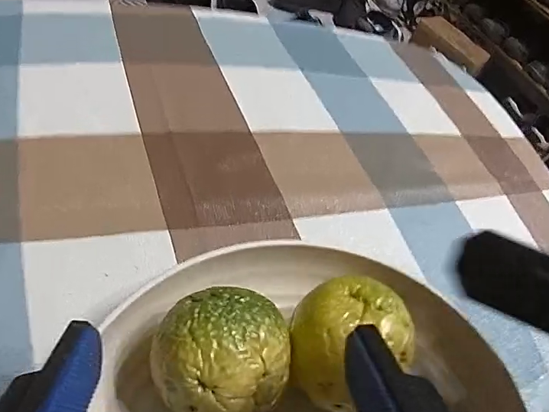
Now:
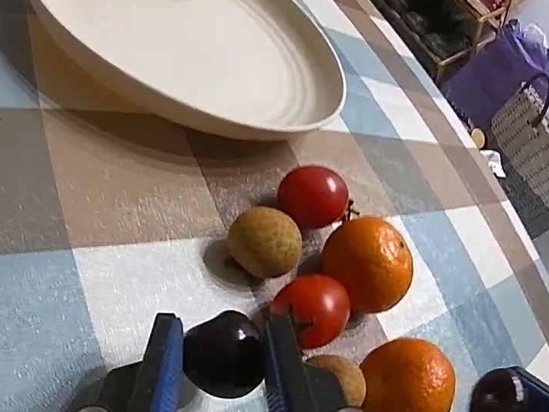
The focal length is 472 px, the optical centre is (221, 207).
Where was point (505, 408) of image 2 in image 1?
moved
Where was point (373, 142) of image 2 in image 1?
out of view
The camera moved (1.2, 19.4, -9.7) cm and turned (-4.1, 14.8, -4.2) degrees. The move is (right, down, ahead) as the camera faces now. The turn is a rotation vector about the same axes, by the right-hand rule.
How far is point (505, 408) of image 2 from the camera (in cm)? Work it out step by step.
Same point in image 1: it moved, so can't triangulate
Estimated depth ~ 13.9 cm
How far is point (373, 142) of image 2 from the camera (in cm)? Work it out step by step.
Same point in image 1: out of view, so can't triangulate
Estimated depth ~ 30.2 cm
